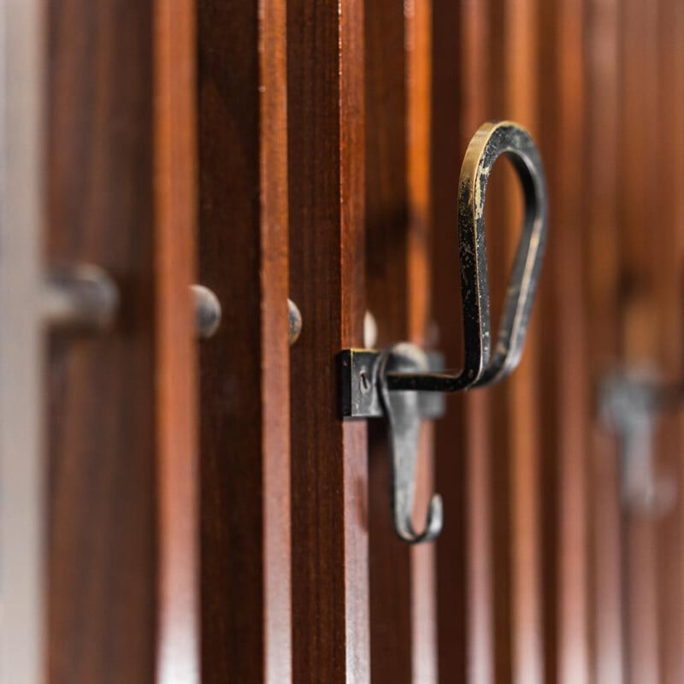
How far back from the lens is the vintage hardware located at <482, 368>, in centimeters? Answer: 53.4 centimeters.
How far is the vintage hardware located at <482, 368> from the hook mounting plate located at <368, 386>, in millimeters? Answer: 43 millimeters.
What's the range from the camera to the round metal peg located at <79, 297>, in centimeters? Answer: 48.4 centimeters.
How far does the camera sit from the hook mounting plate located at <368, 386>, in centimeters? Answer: 54.5 centimeters.
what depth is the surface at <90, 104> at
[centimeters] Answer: 49.4 centimeters.
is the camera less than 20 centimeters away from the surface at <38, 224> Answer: No.
